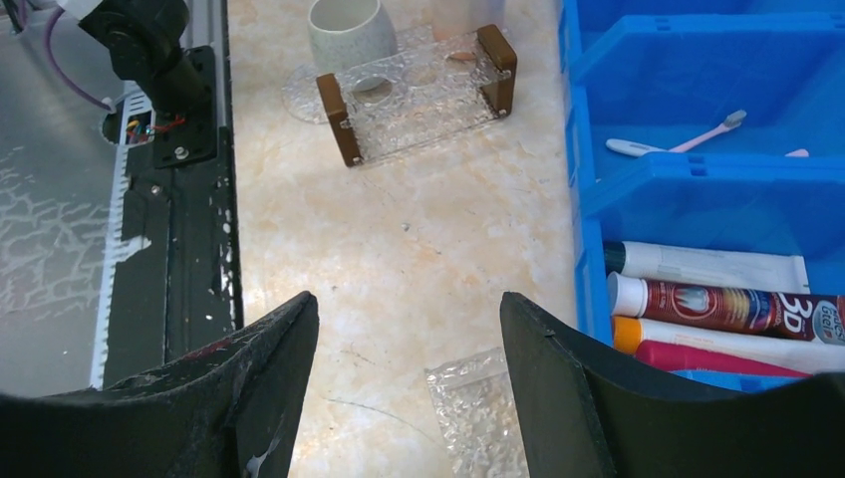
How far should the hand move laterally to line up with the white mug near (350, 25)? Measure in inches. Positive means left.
+3.0

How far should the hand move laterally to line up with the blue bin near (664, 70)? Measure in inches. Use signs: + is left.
-8.8

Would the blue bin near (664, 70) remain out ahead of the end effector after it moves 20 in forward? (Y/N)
N

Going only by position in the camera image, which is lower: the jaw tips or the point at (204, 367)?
the point at (204, 367)

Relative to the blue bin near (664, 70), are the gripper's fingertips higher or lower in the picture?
lower

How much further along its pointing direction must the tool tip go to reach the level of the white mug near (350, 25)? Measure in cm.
41.1

